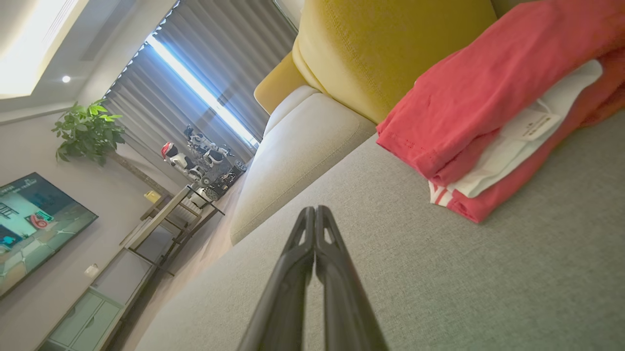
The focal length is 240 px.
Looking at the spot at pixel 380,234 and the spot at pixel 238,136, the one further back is the spot at pixel 238,136.
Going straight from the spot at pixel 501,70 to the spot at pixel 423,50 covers 14.6 in.
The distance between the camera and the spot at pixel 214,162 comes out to 135.1 in.
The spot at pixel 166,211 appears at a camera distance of 83.7 in.
